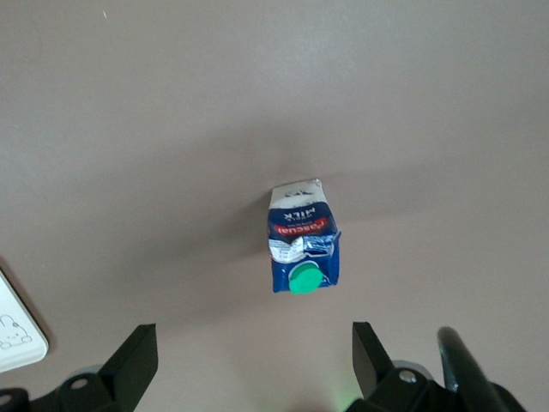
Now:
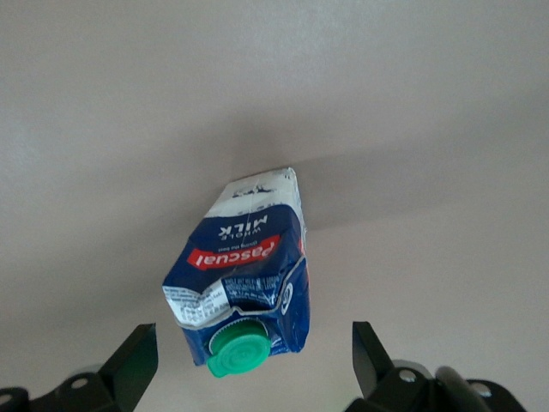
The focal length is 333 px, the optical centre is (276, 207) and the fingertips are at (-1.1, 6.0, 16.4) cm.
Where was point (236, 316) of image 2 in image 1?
[307, 258]
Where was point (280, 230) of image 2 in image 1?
[326, 215]
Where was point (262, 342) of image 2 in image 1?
[318, 274]
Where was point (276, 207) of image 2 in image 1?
[318, 203]
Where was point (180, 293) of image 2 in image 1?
[279, 243]
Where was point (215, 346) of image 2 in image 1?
[294, 274]
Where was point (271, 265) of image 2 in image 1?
[328, 230]
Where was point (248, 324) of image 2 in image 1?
[310, 264]
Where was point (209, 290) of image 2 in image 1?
[295, 241]
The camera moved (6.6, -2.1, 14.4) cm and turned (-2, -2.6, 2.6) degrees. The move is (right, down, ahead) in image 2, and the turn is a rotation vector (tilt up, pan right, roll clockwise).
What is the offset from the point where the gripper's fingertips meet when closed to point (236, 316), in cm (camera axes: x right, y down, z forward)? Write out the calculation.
In image 1: (307, 258)
Lens distortion: small
With the camera's turn undone = (307, 258) rotated by (2, 2.6, -2.6) degrees = (324, 245)
Parallax in x = 324 - 236 = 88 px
Pixels from centre = 324 - 276 = 48 px
Depth = (focal length * move right - pixels from centre * move ahead) / parallax = (333 * 6.6 - 48 * 14.4) / 88 = (2197.8 - 691.2) / 88 = 1506.6 / 88 = 17.1 cm
Right of the camera = (x - centre x) * depth / focal length = (236 - 276) * 17.1 / 333 = -2.1 cm
Down from the camera = (y - centre y) * depth / focal length = (316 - 207) * 17.1 / 333 = 5.6 cm
From the fingertips = (right, down, depth) - fingertips = (-2.1, 5.6, 17.1) - (-1.1, 6.0, 16.4) = (-1.0, -0.4, 0.7) cm
Would closing now pinch that exact spot? maybe
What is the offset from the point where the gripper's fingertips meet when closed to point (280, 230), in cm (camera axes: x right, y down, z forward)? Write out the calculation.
In image 1: (326, 215)
Lens distortion: small
With the camera's turn undone = (326, 215) rotated by (2, 2.6, -2.6) degrees = (342, 201)
Parallax in x = 342 - 280 = 62 px
Pixels from centre = 342 - 276 = 66 px
Depth = (focal length * move right - pixels from centre * move ahead) / parallax = (333 * 6.6 - 66 * 14.4) / 62 = (2197.8 - 950.4) / 62 = 1247.4 / 62 = 20.1 cm
Right of the camera = (x - centre x) * depth / focal length = (280 - 276) * 20.1 / 333 = 0.2 cm
Down from the camera = (y - centre y) * depth / focal length = (230 - 207) * 20.1 / 333 = 1.4 cm
From the fingertips = (right, down, depth) - fingertips = (0.2, 1.4, 20.1) - (-1.1, 6.0, 16.4) = (1.3, -4.6, 3.7) cm
Would closing now pinch that exact spot? no
